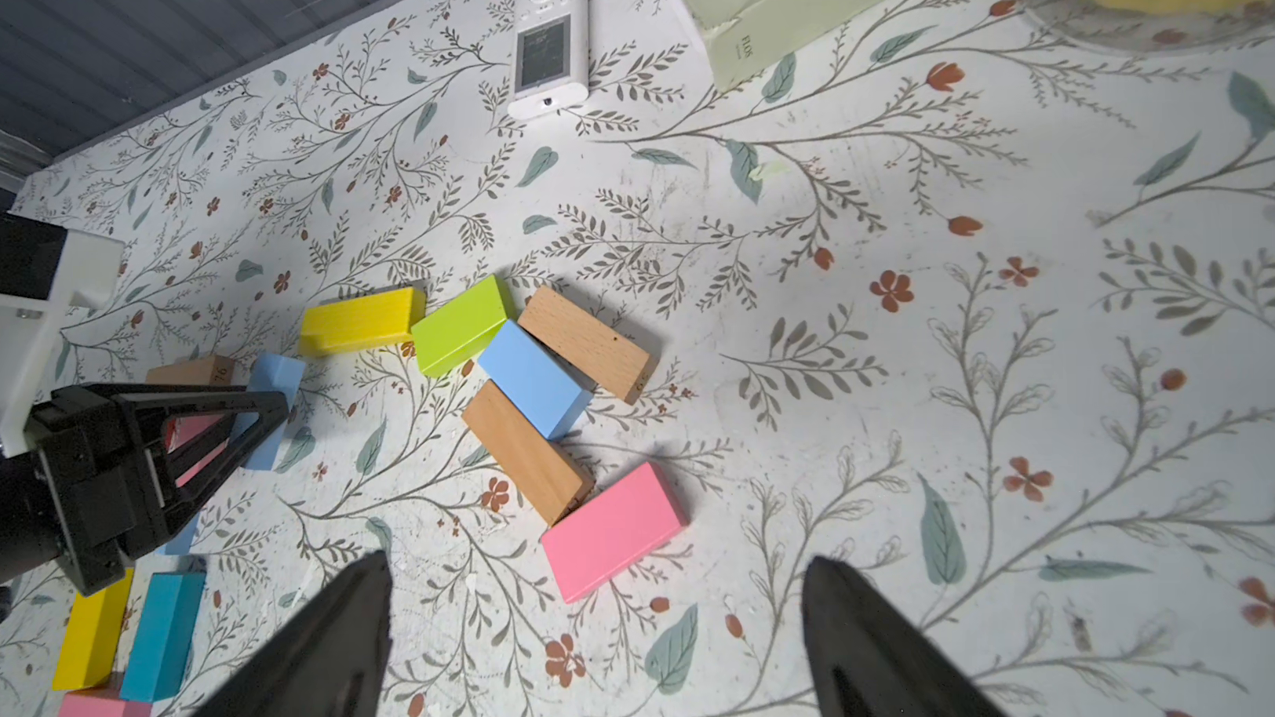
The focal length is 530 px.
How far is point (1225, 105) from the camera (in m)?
0.207
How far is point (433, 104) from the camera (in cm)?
39.7
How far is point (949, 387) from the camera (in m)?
0.211
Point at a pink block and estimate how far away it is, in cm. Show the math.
Pixel: (628, 521)
Edges: (553, 570), (669, 493)
Apparent size = √((669 − 553)² + (570 − 493)²) = 139 px
True size ≈ 6.1 cm
Depth = focal length × true size ÷ apparent size = 530 × 6.1 ÷ 139 = 23.3 cm
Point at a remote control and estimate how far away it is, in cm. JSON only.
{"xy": [549, 70], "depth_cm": 33.6}
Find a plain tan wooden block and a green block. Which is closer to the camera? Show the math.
Plain tan wooden block: at (549, 478), depth ≈ 25.0 cm
Green block: at (455, 331), depth ≈ 30.0 cm
Comparison: 25.0 < 30.0
Answer: plain tan wooden block
